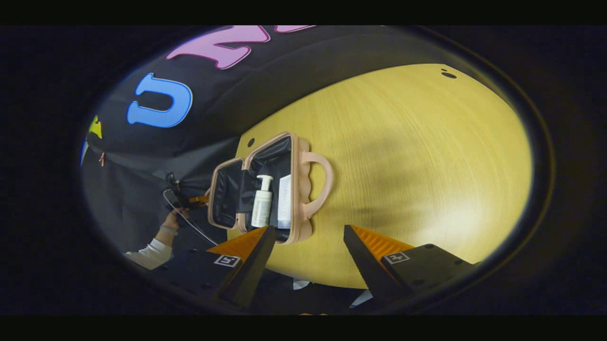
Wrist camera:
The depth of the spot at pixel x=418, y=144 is 18.7 centimeters.
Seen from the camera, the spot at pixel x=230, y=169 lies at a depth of 49.3 centimeters.
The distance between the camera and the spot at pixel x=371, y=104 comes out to 26.4 centimeters.
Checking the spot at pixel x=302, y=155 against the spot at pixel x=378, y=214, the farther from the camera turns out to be the spot at pixel x=302, y=155.
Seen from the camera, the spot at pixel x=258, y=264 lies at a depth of 8.7 centimeters.
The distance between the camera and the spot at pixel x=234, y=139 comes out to 61.5 centimeters.
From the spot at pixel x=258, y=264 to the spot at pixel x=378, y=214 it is 20.8 centimeters.
